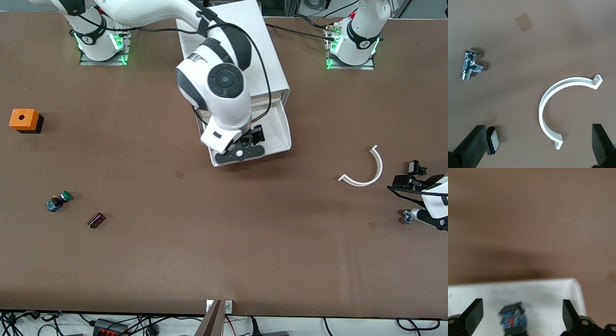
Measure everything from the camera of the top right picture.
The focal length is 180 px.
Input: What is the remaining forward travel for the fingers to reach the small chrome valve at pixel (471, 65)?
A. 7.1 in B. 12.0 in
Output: A
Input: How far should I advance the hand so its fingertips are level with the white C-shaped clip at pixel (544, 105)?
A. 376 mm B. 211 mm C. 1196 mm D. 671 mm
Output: B
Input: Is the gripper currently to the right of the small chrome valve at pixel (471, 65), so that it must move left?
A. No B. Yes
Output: B
